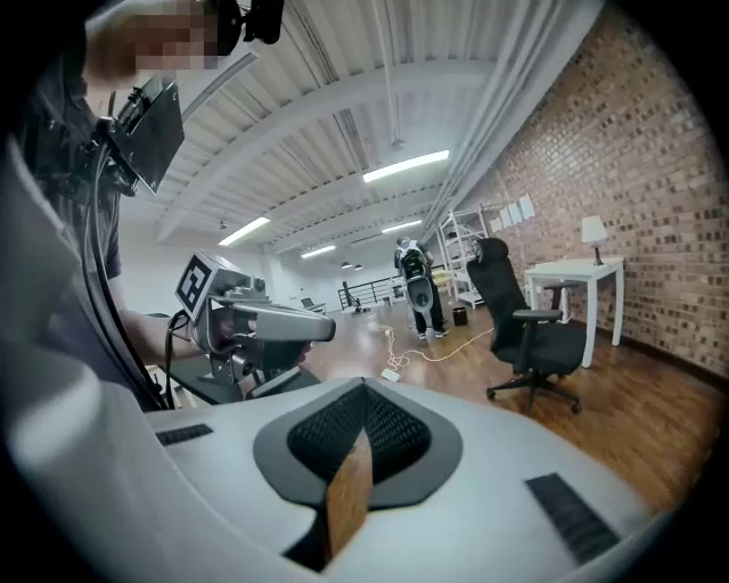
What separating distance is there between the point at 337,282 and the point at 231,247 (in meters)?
3.08

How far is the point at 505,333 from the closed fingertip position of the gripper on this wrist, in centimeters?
110.8

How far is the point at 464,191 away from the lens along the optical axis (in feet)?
9.89

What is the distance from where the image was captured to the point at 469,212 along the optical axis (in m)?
2.79

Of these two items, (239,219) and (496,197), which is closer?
(496,197)

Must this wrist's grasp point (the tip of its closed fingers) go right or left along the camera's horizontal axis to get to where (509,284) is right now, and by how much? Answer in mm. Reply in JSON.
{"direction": "right", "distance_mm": 963}

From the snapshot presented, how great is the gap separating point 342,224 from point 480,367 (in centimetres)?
427.2

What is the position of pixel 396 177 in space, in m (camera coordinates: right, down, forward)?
(0.682, -2.269, 3.054)

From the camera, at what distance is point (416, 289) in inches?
84.89

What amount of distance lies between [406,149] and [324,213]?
2426mm

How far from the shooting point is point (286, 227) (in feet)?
13.38

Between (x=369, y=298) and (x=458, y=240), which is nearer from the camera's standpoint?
(x=458, y=240)

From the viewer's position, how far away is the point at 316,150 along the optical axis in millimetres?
1918

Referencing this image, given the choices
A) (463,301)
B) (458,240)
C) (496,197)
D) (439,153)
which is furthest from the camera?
(463,301)

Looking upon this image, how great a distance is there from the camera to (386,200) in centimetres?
411.3

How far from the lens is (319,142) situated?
179.1 cm

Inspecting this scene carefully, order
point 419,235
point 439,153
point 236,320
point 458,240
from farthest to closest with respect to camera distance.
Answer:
point 419,235 > point 458,240 > point 439,153 > point 236,320

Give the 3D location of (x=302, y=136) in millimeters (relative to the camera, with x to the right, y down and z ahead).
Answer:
(-732, -1858, 1591)

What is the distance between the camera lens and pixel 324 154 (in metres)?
2.03

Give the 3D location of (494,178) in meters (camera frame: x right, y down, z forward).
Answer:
(2.028, -1.718, 1.969)

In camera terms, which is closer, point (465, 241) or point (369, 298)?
point (465, 241)

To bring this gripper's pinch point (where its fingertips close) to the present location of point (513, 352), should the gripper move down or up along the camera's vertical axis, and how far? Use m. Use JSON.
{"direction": "down", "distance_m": 0.297}

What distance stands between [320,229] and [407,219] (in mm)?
2515

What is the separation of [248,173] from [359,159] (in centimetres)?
168.0

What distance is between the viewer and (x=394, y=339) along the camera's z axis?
263.6cm

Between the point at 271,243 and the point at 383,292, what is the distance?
12.309 ft

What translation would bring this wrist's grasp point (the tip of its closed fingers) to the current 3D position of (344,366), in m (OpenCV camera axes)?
(-0.239, 0.967, 2.058)
